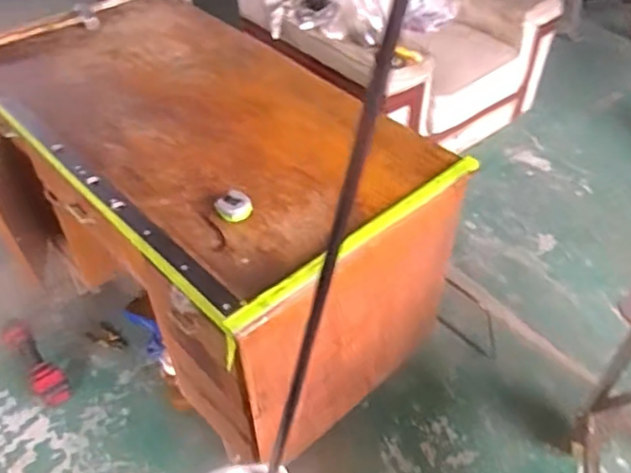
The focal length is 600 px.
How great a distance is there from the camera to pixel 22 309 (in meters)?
2.068

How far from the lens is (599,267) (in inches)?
84.92

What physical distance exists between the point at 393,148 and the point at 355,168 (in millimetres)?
962

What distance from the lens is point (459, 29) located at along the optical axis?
2636 mm

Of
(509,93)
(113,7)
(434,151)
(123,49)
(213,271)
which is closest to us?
(213,271)

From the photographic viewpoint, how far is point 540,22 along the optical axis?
249.9 cm

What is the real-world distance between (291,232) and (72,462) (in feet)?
3.383

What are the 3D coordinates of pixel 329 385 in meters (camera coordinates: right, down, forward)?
(0.033, 0.339, 1.346)

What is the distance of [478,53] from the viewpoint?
2537 millimetres

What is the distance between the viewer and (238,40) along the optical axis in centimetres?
177.8

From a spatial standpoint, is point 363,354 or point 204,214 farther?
point 363,354

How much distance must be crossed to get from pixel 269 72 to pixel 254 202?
0.513m

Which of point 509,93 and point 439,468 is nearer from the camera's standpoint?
point 439,468

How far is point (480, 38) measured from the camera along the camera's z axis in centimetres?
260.9

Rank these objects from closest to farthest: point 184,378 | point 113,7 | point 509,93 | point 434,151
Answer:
1. point 434,151
2. point 184,378
3. point 113,7
4. point 509,93

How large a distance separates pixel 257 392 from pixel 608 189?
2080 mm

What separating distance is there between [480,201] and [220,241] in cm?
151.5

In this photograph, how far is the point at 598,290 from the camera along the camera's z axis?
6.816ft

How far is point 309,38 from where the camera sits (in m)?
2.323

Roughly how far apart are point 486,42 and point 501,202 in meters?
0.720

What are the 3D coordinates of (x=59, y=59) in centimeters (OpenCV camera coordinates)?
(-68.4, -47.3, 167.2)

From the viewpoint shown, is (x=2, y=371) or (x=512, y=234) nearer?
(x=2, y=371)

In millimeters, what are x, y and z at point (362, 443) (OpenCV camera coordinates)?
(135, 584, 1657)
